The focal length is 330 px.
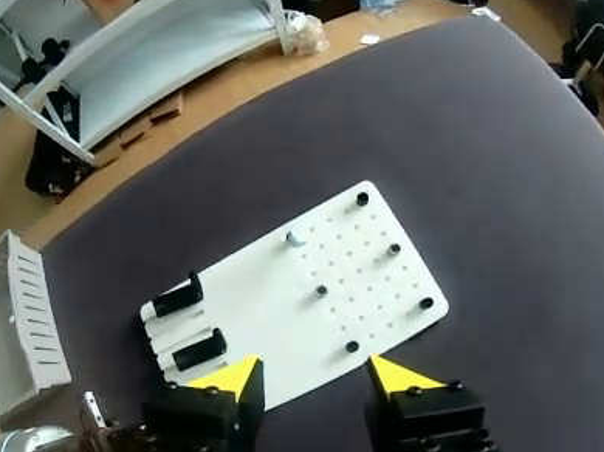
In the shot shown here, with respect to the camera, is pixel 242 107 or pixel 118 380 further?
pixel 242 107

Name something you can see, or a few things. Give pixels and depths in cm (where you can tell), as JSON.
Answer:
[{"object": "white board", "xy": [313, 288], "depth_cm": 31.3}, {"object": "grey box", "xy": [3, 332]}]

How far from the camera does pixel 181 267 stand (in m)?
0.354

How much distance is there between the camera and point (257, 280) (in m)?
0.325

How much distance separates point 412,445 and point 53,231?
6.264ft

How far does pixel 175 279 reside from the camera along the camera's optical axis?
1.152 feet

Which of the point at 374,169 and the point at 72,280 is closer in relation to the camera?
the point at 374,169

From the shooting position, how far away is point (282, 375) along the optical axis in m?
0.292

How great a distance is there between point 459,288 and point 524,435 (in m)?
0.184

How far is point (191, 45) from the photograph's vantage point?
1.356m

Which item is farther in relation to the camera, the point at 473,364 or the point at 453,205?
the point at 453,205

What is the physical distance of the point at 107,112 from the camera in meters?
1.333

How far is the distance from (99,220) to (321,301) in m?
0.330

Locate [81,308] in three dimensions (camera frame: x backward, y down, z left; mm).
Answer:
(-365, 108, 305)

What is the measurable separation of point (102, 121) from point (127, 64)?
37.6 cm

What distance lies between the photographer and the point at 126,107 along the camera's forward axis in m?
1.308

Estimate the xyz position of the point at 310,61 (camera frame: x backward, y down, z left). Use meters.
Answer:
(-1.385, -0.767, -0.030)

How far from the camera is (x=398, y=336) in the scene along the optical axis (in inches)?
11.20
